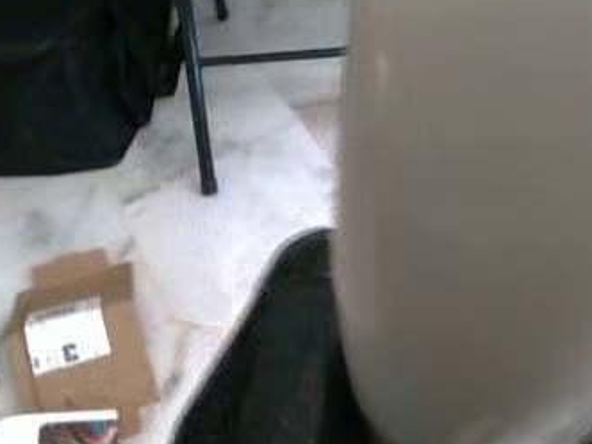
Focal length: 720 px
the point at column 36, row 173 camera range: 105.6 cm
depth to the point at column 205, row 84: 114.9 cm
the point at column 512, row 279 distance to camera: 6.4 cm
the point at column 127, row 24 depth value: 99.2 cm
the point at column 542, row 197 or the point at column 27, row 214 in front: The point at column 542, row 197
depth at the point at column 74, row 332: 85.1 cm
